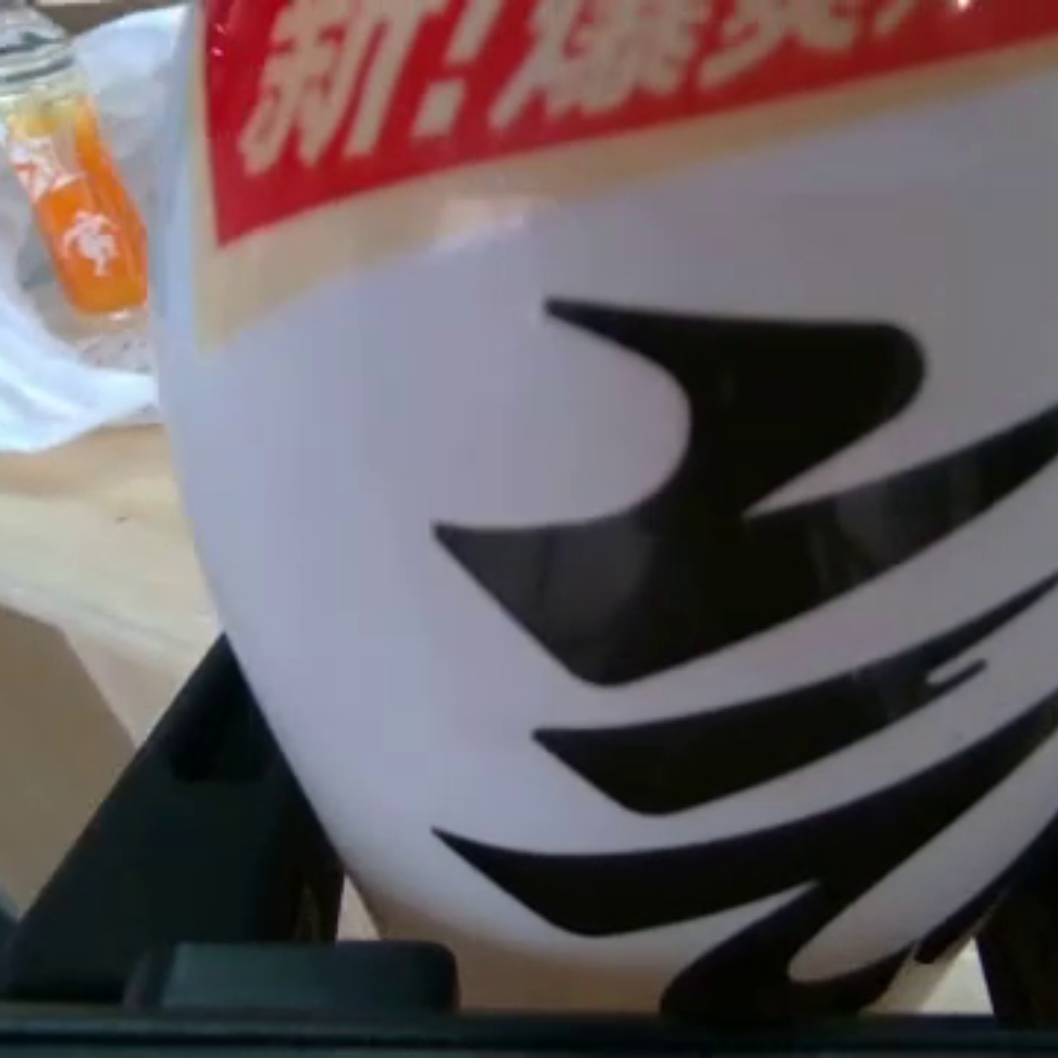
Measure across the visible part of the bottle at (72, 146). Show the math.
Physical size ≈ 5.6 cm
Opposite edges: (18, 174), (102, 132)
Apparent size = √((102 - 18)² + (174 - 132)²) = 94 px
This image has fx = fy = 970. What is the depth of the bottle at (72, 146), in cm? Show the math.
Depth = focal length × physical size / apparent size = 970 × 5.6 / 94 = 57.8 cm
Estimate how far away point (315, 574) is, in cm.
6.0
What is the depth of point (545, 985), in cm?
7.6
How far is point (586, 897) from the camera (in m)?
0.068
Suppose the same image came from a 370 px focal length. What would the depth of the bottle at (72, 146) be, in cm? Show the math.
Depth = focal length × physical size / apparent size = 370 × 5.6 / 94 = 22.0 cm
